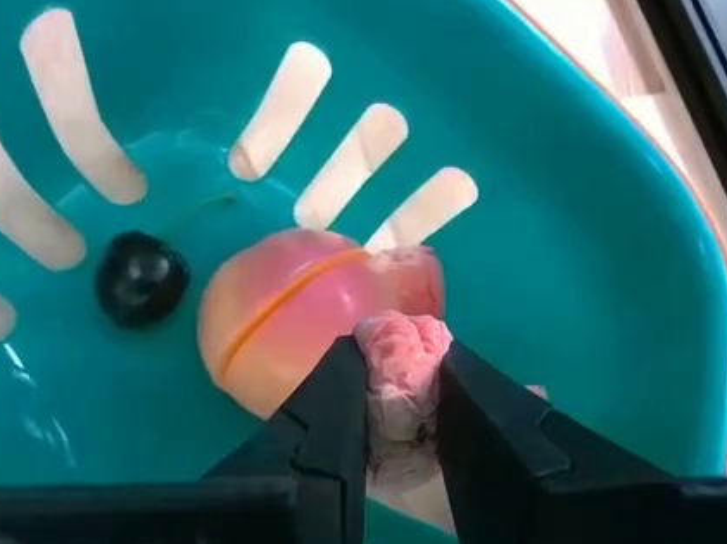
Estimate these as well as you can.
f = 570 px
Turn the photo upside down with a half-turn. Is the small black knob @ <140, 277> then to the left or right of the peach-coloured fruit @ <275, 316>? Answer: right
Measuring x from the photo's centre, increasing to the left, is the small black knob @ <140, 277>'s horizontal error positive or negative? Answer: positive
